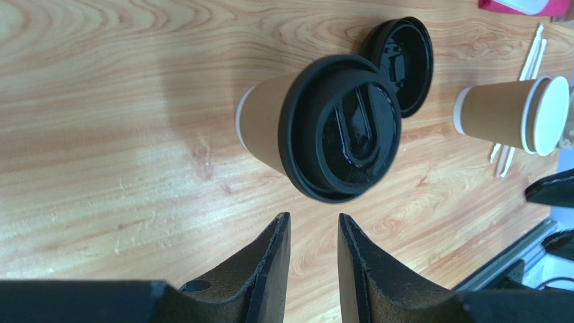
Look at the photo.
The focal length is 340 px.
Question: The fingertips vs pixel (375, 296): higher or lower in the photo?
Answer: higher

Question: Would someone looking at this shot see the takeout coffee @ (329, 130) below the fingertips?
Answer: no

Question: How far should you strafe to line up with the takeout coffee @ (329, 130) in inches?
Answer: right 0.3

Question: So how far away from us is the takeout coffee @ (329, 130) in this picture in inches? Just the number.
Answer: 7.2

